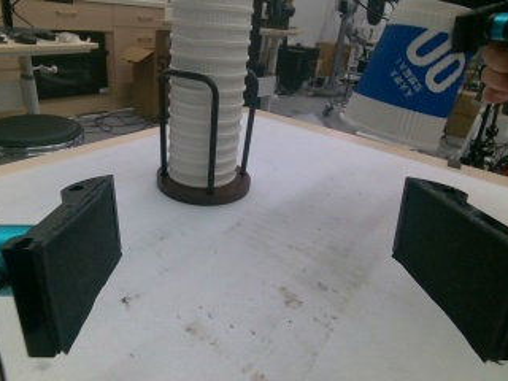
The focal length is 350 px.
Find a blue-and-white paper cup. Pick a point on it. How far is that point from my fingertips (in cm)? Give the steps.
Where the fingertips would meet: pixel (254, 212), depth ~ 11.4 cm
Blue-and-white paper cup: pixel (402, 100), depth ~ 24.3 cm
Forward = object depth - fingertip depth = 24.3 - 11.4 = 12.9 cm
Right of the fingertips ~ 11.5 cm
Down from the fingertips ~ -7.1 cm
Total distance = sqrt(forward**2 + right**2 + down**2) = sqrt(12.9**2 + 11.5**2 + (-7.1)**2) = 18.7 cm
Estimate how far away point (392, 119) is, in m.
0.248
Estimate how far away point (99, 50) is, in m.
2.592
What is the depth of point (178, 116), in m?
0.343
